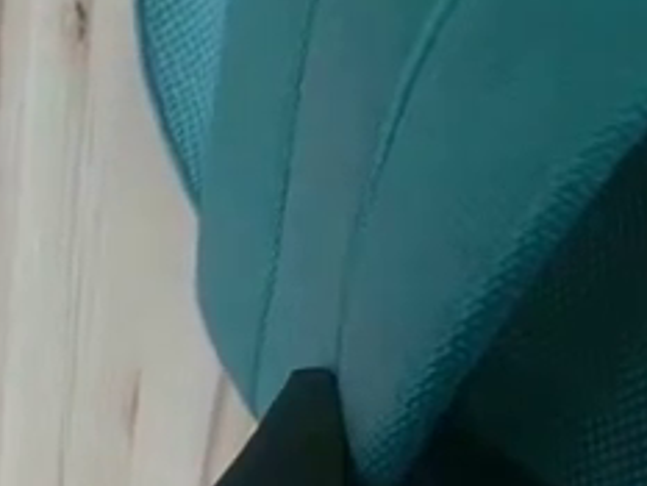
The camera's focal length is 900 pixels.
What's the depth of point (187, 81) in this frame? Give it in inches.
I'd estimate 6.3 in.
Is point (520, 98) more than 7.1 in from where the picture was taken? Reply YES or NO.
NO.
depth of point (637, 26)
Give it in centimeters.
Depth: 7.2 cm.
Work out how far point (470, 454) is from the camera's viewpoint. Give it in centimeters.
Roughly 8.0 cm from the viewpoint.
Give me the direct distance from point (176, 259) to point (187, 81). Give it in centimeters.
I'd say 11.0 cm.
